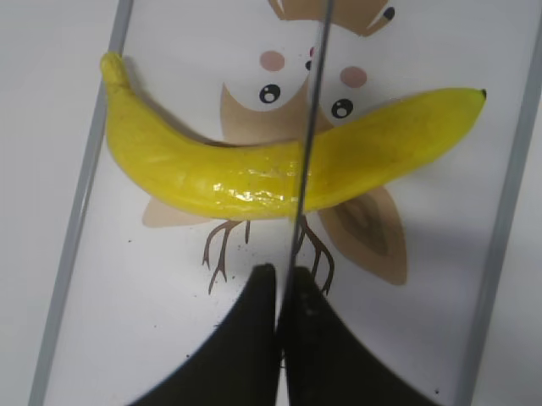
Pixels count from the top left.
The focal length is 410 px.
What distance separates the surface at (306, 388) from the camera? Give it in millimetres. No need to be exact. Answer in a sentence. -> The surface at (306, 388) is at a depth of 68 millimetres.
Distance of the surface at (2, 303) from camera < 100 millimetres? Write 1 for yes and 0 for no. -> 0
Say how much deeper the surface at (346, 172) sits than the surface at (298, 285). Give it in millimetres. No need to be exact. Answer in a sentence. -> Compared with the surface at (298, 285), the surface at (346, 172) is farther from the lens by 79 millimetres.
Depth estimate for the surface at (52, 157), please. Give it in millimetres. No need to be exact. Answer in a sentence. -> The surface at (52, 157) sits 233 millimetres from the camera.
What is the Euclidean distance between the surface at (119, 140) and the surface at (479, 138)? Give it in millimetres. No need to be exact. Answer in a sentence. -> The 3D distance between the surface at (119, 140) and the surface at (479, 138) comes to 178 millimetres.
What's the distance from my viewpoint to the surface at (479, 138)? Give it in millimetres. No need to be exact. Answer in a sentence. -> The estimated depth of the surface at (479, 138) from the camera is 213 millimetres.
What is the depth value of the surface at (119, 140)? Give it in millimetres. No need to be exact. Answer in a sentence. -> The z-distance from the camera to the surface at (119, 140) is 196 millimetres.
